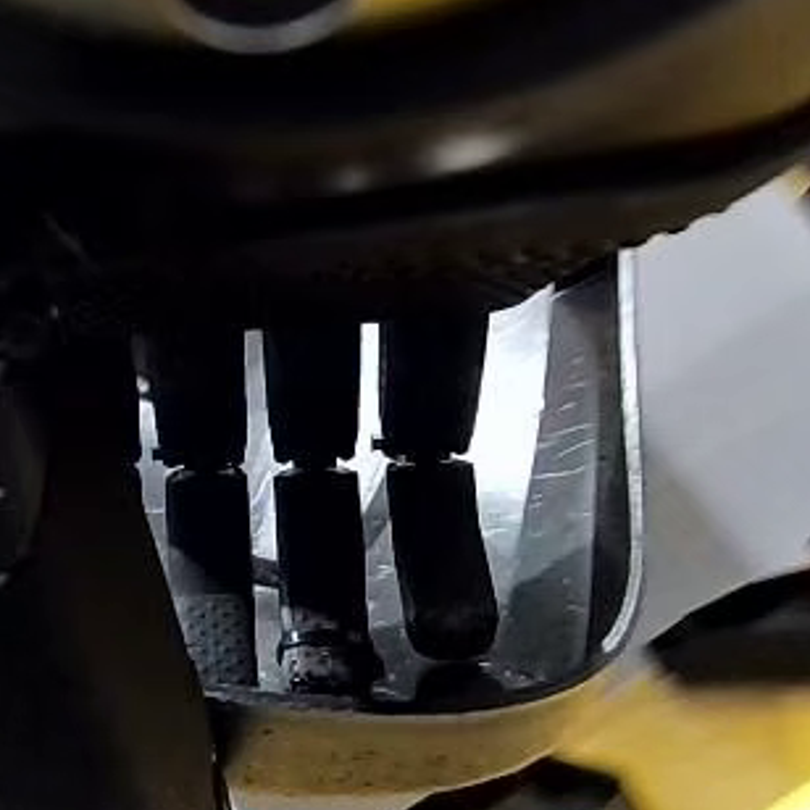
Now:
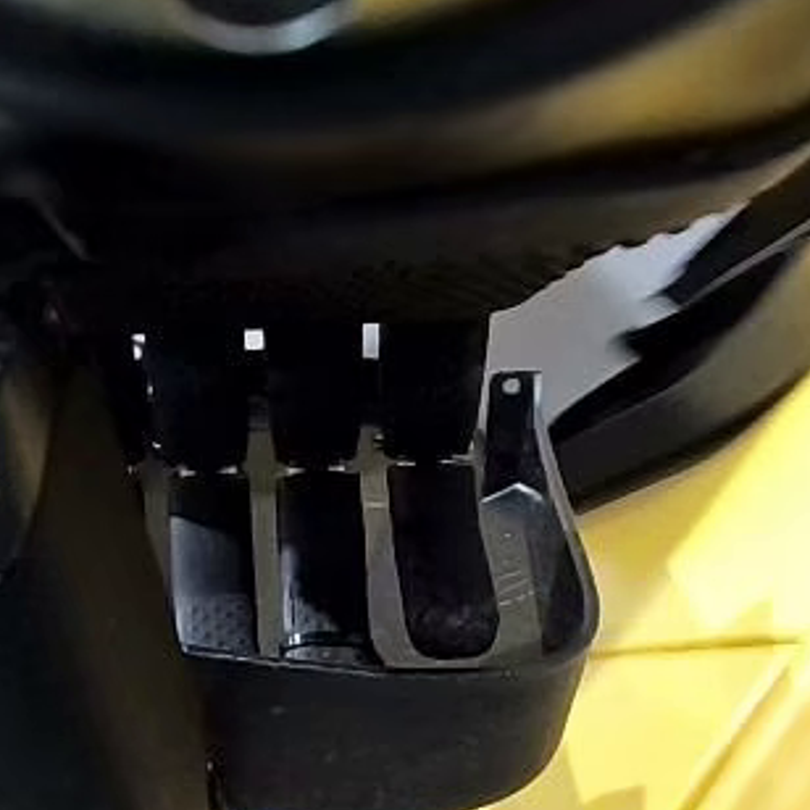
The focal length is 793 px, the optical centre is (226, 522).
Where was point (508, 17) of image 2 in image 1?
on the gripper
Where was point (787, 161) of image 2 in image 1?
on the gripper
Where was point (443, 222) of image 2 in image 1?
on the gripper
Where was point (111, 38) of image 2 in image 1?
on the gripper
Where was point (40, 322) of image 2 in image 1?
on the gripper
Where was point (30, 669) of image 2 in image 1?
on the gripper
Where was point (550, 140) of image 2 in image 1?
on the gripper
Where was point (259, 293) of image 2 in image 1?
on the gripper
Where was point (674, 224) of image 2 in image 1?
on the gripper
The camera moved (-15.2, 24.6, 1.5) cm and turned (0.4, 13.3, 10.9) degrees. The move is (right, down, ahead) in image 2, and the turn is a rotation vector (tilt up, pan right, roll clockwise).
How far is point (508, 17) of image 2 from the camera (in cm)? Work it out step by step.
Match in image 1: it moves with the camera, so can't triangulate
Depth by eye: about 4.5 cm
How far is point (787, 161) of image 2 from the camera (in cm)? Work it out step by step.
Match in image 1: it moves with the camera, so can't triangulate
Depth by eye: about 5.9 cm
